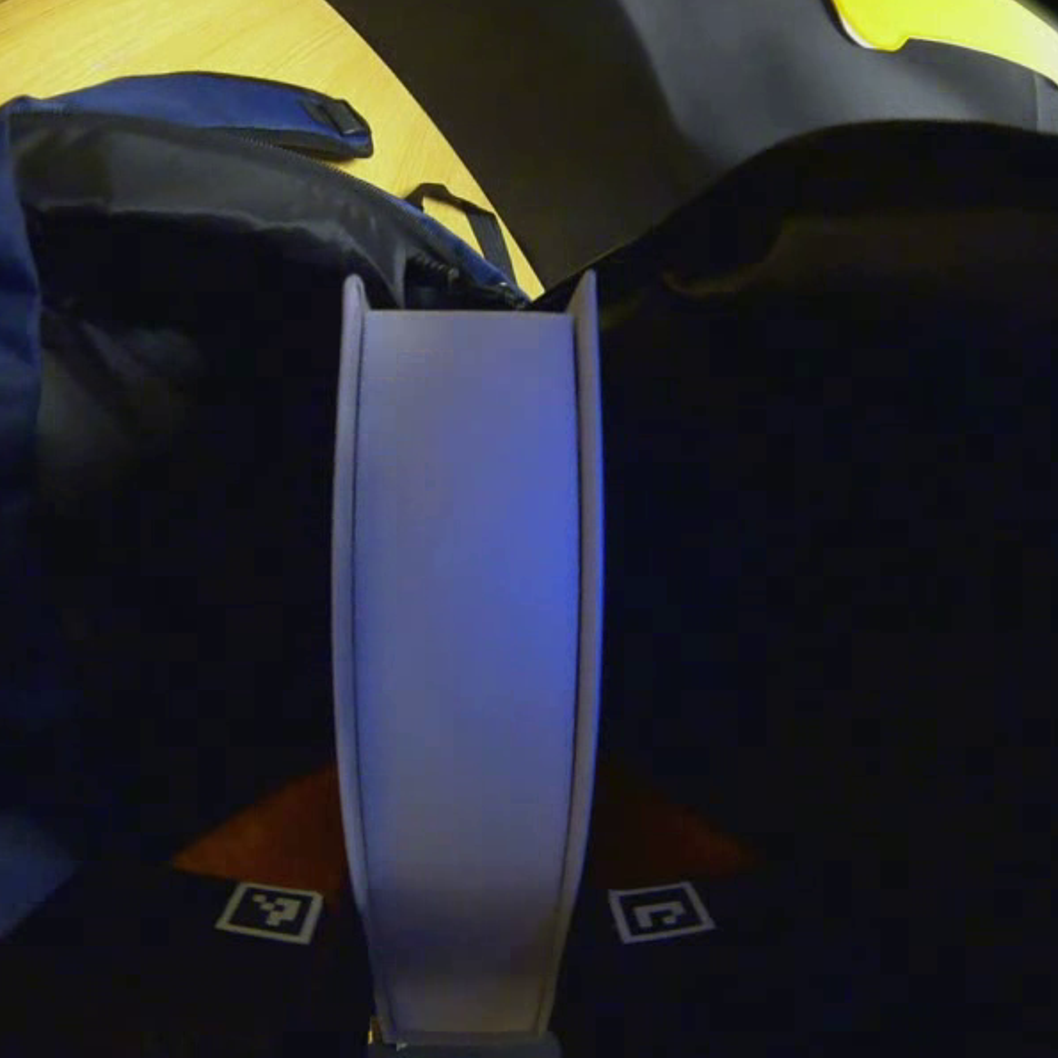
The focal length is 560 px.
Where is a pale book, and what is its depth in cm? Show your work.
Pixel: (468, 577)
Edges: (336, 659), (596, 659)
Apparent span = 596 − 336 = 260 px
Physical span ≈ 4.0 cm
Distance from the camera = focal length × physical span ÷ apparent span = 560 × 4.0 ÷ 260 = 8.6 cm
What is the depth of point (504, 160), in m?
0.365
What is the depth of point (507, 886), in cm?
7.9
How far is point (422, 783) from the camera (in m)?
0.081
